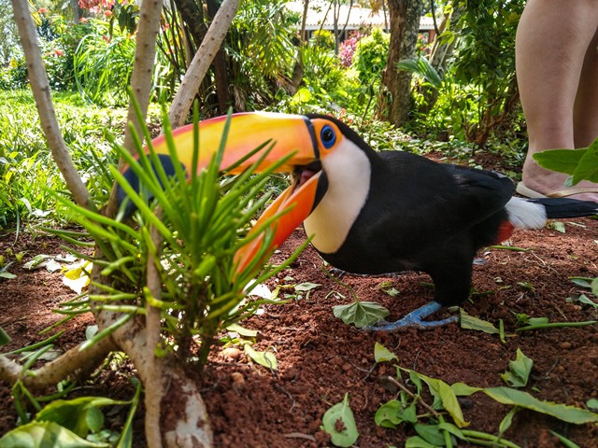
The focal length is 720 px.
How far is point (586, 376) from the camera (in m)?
0.634
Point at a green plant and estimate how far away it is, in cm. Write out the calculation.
Position in the image: (180, 249)
Opposite edges: (163, 352), (195, 115)
Span in pixels = sqrt((195 - 163)^2 + (352 - 115)^2) = 239 px
Physical span: about 17.1 cm
Distance from the camera = focal length * physical span / span in pixels = 720 * 17.1 / 239 = 51.5 cm
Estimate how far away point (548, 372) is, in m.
0.654
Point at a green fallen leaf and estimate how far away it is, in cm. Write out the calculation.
Position in the image: (78, 413)
Opposite edges: (35, 417), (129, 403)
Span in pixels = sqrt((129 - 35)^2 + (417 - 403)^2) = 95 px
Physical span: about 6.8 cm
Distance from the camera = focal length * physical span / span in pixels = 720 * 6.8 / 95 = 51.5 cm
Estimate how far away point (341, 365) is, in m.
0.667
